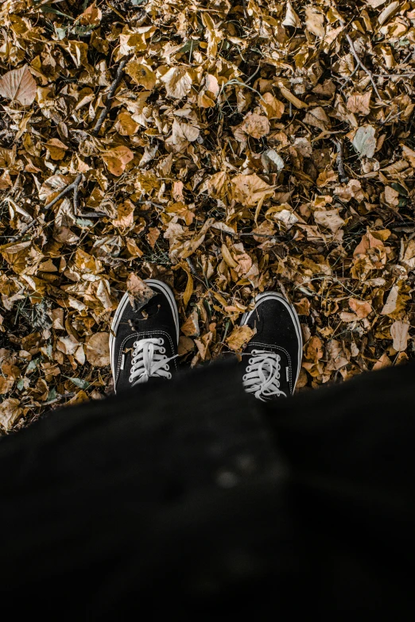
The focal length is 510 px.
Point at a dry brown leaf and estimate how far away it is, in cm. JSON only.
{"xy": [250, 190], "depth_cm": 72.6}
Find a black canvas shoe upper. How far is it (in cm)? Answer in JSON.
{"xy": [145, 338], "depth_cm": 76.9}
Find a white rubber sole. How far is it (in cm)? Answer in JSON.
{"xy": [125, 303], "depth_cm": 76.5}
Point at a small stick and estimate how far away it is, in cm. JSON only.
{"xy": [358, 59], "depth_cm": 73.1}
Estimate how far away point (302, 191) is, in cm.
74.4
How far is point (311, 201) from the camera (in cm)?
74.4
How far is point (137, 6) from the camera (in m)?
0.731
